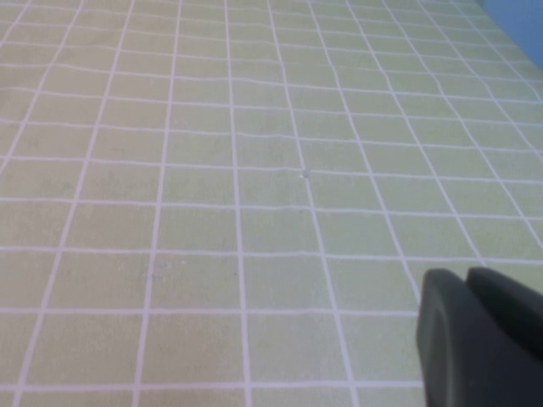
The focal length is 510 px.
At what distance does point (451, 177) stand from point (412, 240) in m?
0.083

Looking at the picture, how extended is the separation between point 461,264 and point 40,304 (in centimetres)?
24.6

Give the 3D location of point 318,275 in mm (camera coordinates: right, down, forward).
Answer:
(29, 36, 304)

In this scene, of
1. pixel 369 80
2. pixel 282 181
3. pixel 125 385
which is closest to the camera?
pixel 125 385

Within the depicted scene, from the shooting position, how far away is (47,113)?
1.268 ft

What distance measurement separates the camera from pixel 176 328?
26.4 centimetres

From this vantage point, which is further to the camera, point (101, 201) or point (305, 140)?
point (305, 140)

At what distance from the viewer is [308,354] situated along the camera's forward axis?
263mm

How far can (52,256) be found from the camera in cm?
28.9

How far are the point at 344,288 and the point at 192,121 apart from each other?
0.610 ft

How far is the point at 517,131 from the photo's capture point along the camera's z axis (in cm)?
44.6

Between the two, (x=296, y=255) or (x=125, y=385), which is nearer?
(x=125, y=385)

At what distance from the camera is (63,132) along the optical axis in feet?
1.221

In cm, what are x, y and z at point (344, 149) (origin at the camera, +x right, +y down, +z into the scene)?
(5.8, -5.0, 39.8)

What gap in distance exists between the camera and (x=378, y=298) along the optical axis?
297mm

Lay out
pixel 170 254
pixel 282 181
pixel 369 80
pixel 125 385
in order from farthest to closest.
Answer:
pixel 369 80, pixel 282 181, pixel 170 254, pixel 125 385

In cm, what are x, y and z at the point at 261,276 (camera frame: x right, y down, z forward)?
(-0.5, 3.6, 29.8)

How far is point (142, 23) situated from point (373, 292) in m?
0.360

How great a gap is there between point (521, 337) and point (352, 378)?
0.637 ft

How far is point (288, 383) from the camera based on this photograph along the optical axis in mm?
249

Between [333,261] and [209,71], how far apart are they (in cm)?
22.9

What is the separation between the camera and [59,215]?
313 mm

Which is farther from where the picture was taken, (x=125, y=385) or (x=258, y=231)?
(x=258, y=231)
